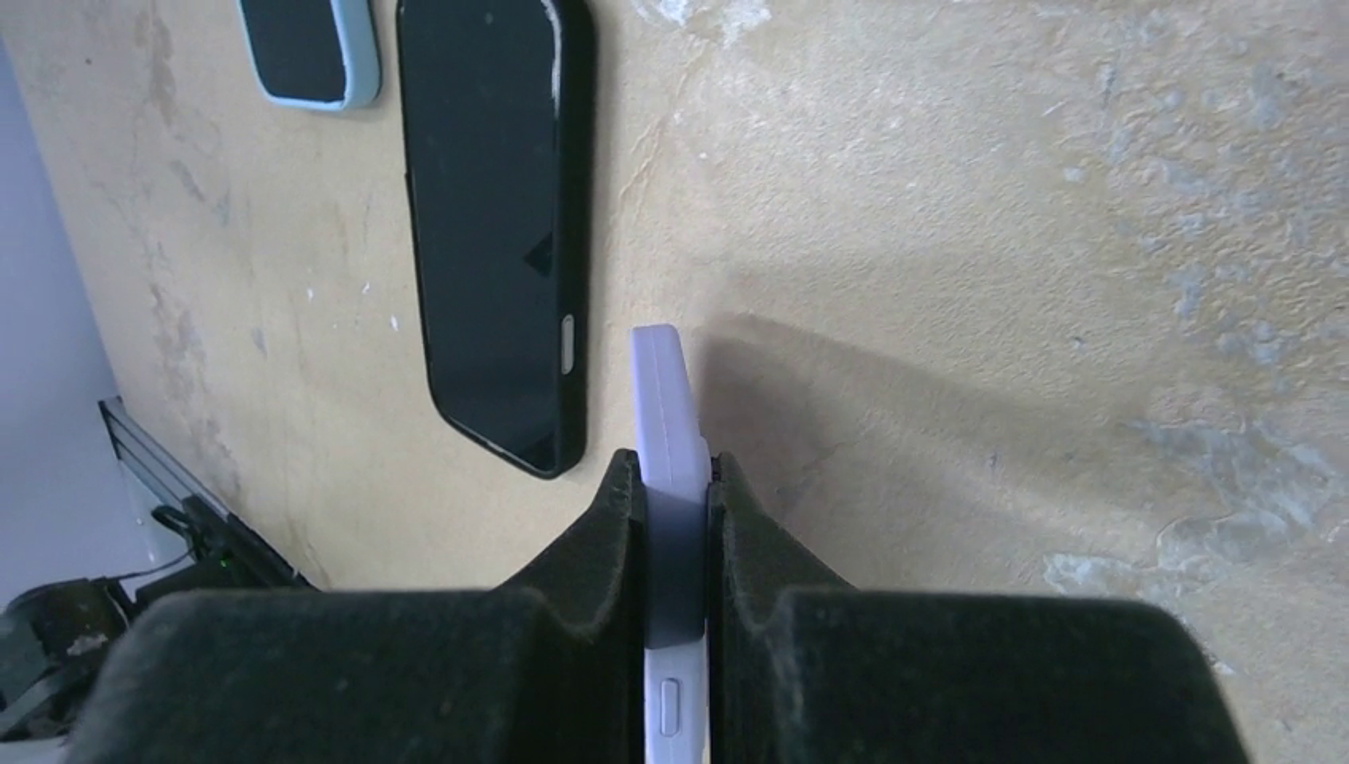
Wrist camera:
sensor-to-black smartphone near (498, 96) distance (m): 0.190
